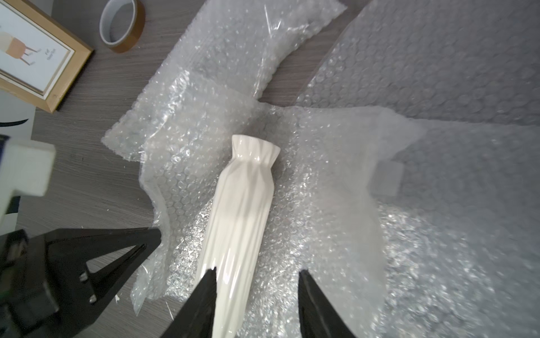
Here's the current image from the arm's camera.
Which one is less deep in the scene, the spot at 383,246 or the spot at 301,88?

the spot at 383,246

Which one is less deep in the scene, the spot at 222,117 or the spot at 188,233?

the spot at 222,117

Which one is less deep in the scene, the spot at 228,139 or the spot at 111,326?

the spot at 228,139

